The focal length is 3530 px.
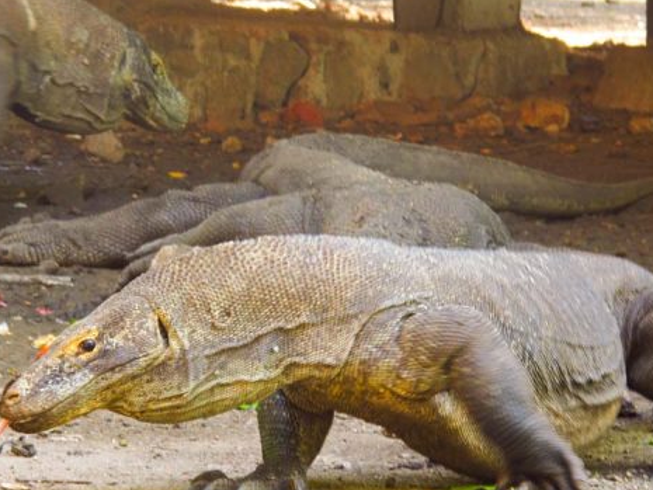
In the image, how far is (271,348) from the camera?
6851 millimetres

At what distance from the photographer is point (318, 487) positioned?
770 centimetres

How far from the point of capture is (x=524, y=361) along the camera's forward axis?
7605 millimetres

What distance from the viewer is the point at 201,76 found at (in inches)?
738

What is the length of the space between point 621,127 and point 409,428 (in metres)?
11.1

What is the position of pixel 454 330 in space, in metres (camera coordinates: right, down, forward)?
(0.25, 0.17, 6.99)

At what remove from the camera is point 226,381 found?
6804mm

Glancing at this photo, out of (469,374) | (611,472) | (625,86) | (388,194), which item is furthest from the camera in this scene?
(625,86)

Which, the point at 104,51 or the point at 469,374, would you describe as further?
the point at 104,51

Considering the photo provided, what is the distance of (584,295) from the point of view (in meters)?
8.18

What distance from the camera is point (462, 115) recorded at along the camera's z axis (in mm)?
18599

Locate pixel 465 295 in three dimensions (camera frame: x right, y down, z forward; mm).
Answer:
(290, 105, 7350)

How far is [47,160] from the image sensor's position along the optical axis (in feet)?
58.4

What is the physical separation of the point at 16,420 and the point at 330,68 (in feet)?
40.8

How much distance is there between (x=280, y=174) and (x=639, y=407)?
4.54 meters

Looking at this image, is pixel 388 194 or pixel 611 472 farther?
pixel 388 194

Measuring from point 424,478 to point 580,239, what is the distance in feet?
22.5

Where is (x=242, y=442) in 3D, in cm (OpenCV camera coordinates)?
(-22, 51, 903)

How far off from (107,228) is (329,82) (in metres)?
4.75

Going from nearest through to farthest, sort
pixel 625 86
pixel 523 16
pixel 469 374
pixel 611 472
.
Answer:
pixel 469 374
pixel 611 472
pixel 625 86
pixel 523 16

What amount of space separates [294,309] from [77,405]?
2.02 ft

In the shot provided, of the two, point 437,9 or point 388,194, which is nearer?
point 388,194

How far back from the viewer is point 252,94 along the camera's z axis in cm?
1876
